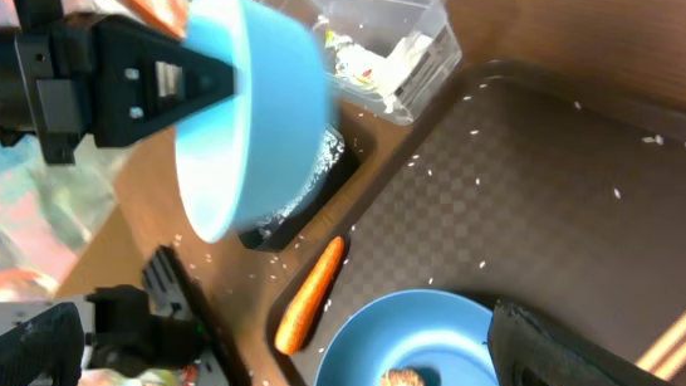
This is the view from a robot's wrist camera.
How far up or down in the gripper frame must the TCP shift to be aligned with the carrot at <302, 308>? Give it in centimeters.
The up/down offset of the carrot at <302, 308> from the tool axis, in the end effector's frame, is 23.3 cm down.

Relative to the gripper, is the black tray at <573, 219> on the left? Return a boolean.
False

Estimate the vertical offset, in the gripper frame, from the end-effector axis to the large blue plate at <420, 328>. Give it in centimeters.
The TCP, moving up or down in the gripper frame to center on the large blue plate at <420, 328>, needs to go 19.4 cm down.

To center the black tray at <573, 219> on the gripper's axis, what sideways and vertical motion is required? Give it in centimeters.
Aligning the claw with the black tray at <573, 219> in the end effector's frame takes 23.4 cm right and 9.2 cm down.

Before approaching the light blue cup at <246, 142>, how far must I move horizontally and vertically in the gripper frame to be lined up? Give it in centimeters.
To center the light blue cup at <246, 142> on the tool axis, the gripper moves 1.6 cm left and 2.4 cm up.

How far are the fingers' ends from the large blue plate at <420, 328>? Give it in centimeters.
The distance separating the large blue plate at <420, 328> from the fingertips is 30.5 cm.

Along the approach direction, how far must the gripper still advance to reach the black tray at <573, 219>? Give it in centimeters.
To be level with the black tray at <573, 219>, the gripper must still advance 22.3 cm.

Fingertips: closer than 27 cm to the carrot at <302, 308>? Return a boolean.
False

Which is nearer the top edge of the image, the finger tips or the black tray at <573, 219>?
The black tray at <573, 219> is nearer the top of the image than the finger tips.

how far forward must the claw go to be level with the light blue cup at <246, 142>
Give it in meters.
In the pointing direction, the distance still to close between the jaws and the light blue cup at <246, 142> is 0.070 m.

